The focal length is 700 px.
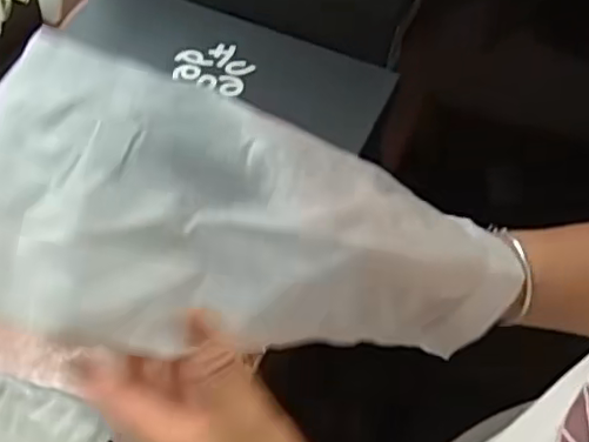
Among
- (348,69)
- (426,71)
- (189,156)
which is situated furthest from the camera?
(426,71)

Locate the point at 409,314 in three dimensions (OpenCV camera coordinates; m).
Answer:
(0.060, 0.050, 0.387)

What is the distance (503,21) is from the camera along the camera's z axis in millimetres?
1180

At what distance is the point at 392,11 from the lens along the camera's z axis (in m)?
0.591

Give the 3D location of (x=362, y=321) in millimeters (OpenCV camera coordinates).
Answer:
(35, 54, 385)

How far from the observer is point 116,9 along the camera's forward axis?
2.170ft

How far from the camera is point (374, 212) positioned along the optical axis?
0.372 m

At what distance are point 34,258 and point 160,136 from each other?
0.300 feet

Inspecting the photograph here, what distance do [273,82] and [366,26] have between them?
3.65 inches

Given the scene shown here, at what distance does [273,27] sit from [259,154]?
0.961 ft

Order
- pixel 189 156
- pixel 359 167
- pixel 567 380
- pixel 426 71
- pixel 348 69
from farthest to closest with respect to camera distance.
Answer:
pixel 426 71 → pixel 348 69 → pixel 359 167 → pixel 189 156 → pixel 567 380

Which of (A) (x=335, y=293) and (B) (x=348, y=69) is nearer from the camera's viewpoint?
(A) (x=335, y=293)

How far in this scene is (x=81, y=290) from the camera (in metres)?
0.337

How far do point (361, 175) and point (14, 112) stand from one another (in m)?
0.199

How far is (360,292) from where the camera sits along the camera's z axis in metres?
0.371

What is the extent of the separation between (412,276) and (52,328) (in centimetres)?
18.5

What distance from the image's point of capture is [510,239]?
0.421m

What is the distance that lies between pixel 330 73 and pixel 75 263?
0.355 m

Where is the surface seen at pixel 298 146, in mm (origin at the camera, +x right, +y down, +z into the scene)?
(1, -42, 394)

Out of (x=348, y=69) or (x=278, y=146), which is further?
(x=348, y=69)

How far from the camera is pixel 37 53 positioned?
412 millimetres

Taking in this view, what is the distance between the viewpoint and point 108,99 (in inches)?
15.12

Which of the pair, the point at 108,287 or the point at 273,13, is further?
the point at 273,13
